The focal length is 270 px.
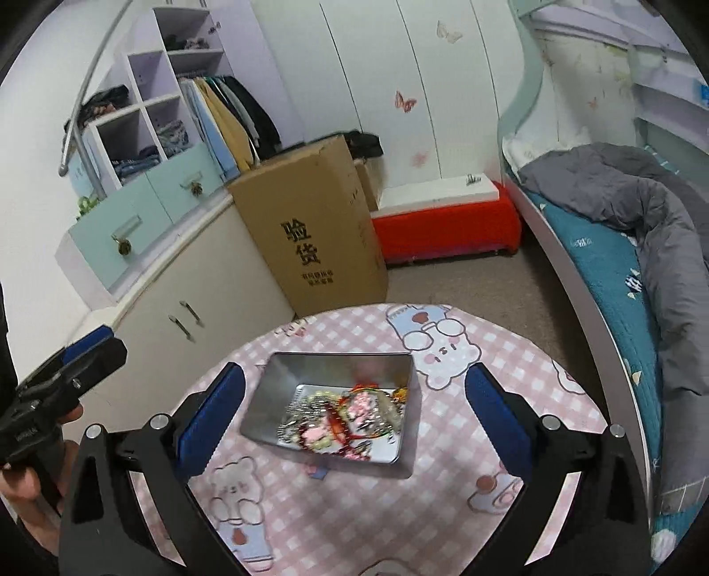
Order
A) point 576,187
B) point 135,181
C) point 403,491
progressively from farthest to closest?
point 576,187 → point 135,181 → point 403,491

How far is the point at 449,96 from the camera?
1.14m

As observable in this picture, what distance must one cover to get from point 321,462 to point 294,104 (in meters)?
1.67

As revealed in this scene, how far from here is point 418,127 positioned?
4.285ft

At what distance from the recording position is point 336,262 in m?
1.15

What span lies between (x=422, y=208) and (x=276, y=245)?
2.414 feet

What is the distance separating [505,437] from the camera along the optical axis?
0.225ft

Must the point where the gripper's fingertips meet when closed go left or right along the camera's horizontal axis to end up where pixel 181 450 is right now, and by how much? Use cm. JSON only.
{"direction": "left", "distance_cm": 5.0}

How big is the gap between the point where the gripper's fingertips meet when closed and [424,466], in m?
0.15

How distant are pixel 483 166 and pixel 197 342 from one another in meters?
1.67

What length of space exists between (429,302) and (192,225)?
1.12 m

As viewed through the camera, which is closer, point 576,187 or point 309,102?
point 576,187

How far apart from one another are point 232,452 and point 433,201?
1.33 metres

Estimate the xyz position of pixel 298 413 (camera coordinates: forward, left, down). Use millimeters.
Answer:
(267, 59, 133)

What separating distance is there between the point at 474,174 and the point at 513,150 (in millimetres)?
294

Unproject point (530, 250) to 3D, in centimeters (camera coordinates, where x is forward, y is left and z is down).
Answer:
(133.1, -101.9, -21.9)

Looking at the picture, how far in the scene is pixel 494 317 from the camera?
111.6 centimetres

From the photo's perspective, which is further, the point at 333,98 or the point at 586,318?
the point at 333,98

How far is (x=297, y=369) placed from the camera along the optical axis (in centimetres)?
27.3

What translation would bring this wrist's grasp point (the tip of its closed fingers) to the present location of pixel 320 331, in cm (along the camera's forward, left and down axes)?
(23.4, 4.6, 2.1)

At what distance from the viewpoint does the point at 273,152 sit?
1.32 m

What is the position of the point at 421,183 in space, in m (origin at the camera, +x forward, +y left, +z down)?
(1.480, -0.392, -0.611)

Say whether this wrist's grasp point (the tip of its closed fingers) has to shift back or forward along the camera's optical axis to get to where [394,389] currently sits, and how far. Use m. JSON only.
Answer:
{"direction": "forward", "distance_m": 0.131}

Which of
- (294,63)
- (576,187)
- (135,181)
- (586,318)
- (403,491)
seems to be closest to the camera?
(403,491)

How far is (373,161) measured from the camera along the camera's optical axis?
1.46 m

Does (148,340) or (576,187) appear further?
(576,187)

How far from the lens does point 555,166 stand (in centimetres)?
92.6
